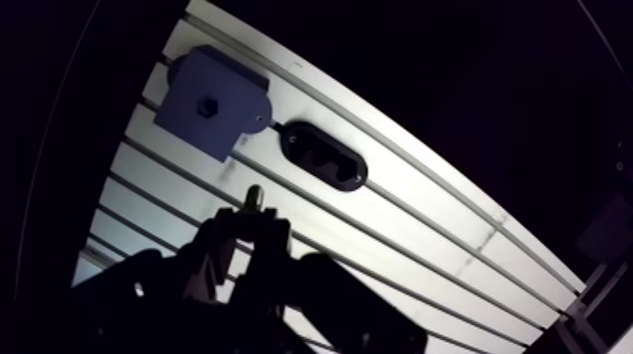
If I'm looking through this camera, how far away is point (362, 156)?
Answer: about 39.3 cm
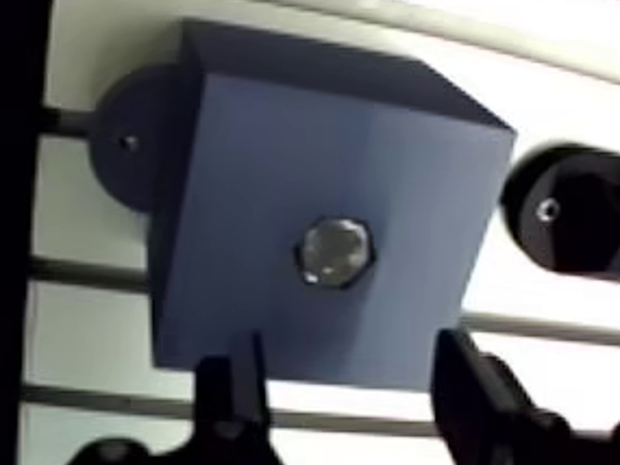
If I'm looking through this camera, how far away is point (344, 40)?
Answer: about 24.8 cm
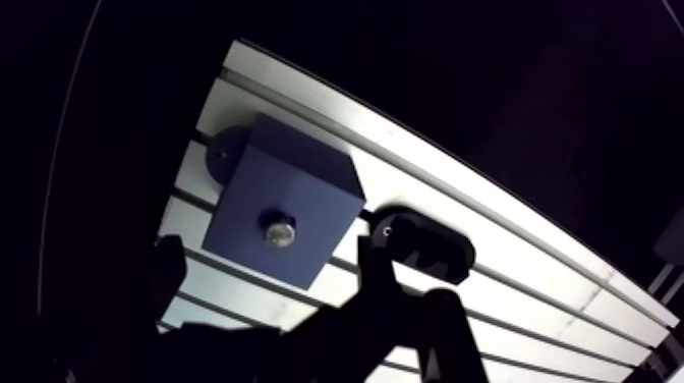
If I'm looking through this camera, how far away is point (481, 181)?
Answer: about 30.4 cm
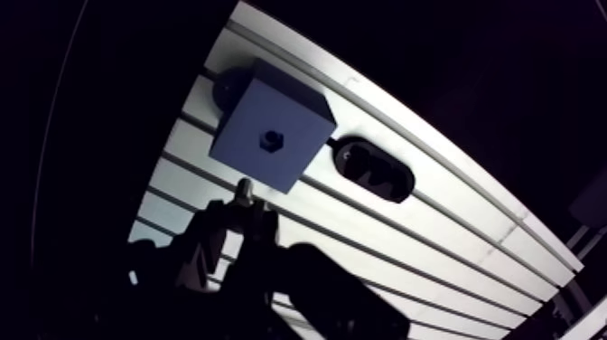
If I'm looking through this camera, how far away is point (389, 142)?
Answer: about 35.5 cm
